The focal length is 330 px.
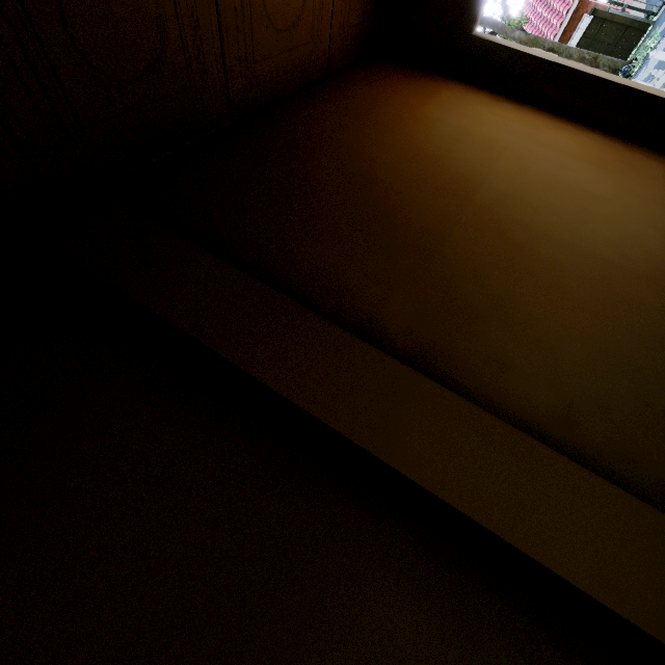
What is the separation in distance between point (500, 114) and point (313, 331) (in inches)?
93.0

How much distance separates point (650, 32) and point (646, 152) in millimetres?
20218

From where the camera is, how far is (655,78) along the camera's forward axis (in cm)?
1006

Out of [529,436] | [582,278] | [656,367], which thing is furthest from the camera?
[582,278]

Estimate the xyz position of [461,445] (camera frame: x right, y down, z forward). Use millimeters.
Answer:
(361, 315, 928)

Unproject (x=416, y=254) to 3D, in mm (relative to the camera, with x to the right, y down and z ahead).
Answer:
(359, -337, 1427)

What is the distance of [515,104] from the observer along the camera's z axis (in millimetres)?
2502

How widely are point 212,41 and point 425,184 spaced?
3.91 feet

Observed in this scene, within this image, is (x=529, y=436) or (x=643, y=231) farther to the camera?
(x=643, y=231)

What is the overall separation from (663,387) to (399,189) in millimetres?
1342

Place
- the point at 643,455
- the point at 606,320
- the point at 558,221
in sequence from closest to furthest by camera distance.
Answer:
the point at 643,455, the point at 606,320, the point at 558,221

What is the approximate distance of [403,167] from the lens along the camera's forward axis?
1.80m

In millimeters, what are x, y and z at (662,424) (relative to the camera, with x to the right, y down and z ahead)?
(1094, 305, 1103)

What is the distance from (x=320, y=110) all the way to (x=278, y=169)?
0.72 m

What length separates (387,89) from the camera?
2.36 meters

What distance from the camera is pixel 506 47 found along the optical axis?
7.98ft

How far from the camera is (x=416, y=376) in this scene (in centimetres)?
103

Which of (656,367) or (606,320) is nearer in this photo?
(656,367)

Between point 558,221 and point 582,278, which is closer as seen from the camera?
point 582,278

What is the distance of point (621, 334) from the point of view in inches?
51.6

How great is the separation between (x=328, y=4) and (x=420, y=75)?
0.90 meters

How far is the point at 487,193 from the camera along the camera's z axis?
1762 mm

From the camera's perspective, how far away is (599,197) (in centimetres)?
188
